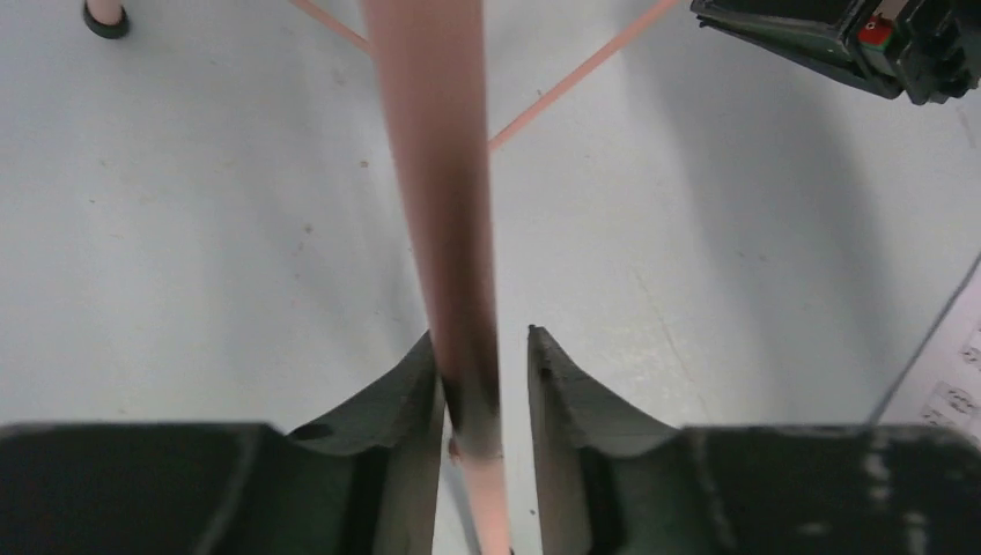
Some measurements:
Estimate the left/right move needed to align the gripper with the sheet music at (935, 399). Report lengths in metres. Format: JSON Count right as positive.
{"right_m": 0.240}
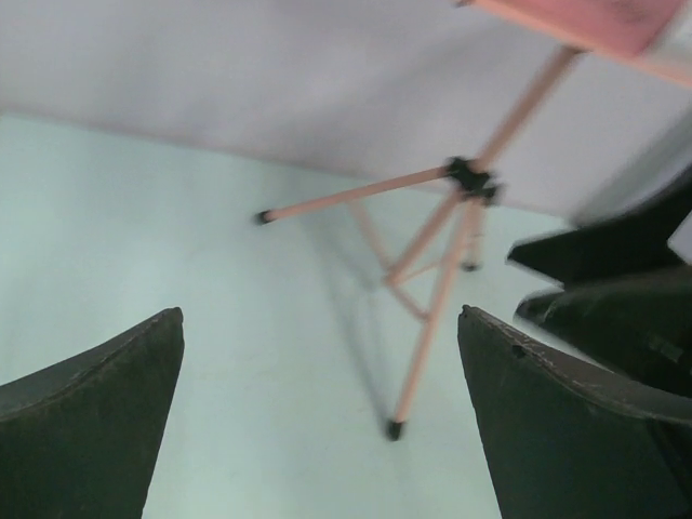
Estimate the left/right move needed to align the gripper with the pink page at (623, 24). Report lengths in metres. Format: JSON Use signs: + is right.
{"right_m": 0.228}
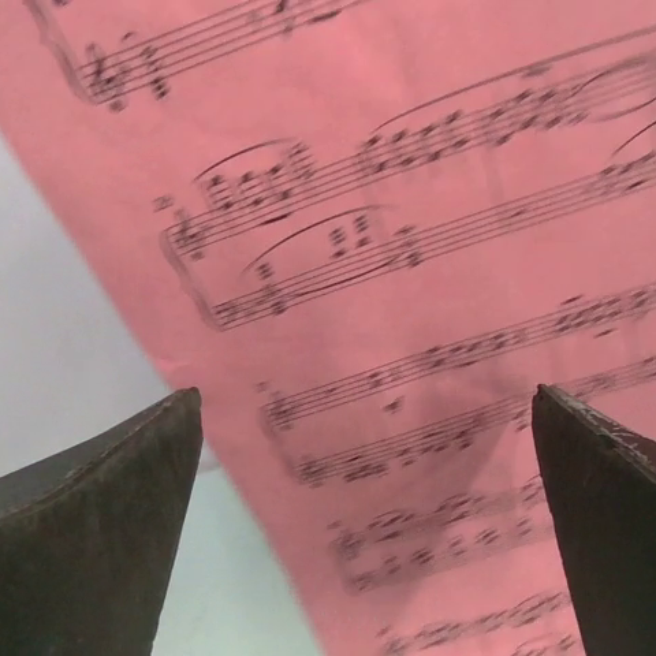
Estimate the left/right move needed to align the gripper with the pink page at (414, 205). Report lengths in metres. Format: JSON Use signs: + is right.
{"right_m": 0.011}
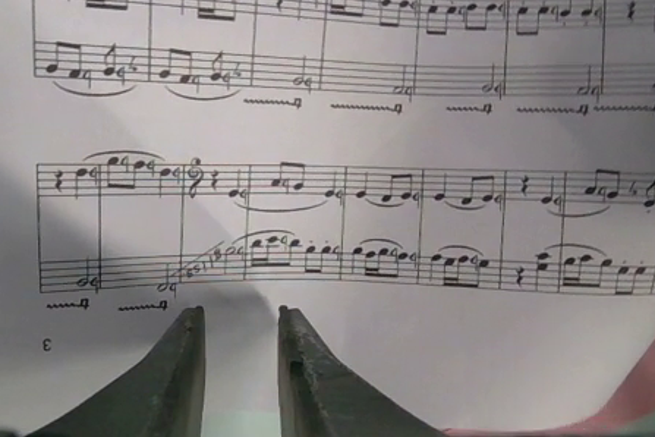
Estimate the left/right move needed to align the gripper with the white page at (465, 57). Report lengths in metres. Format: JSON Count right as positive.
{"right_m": 0.055}
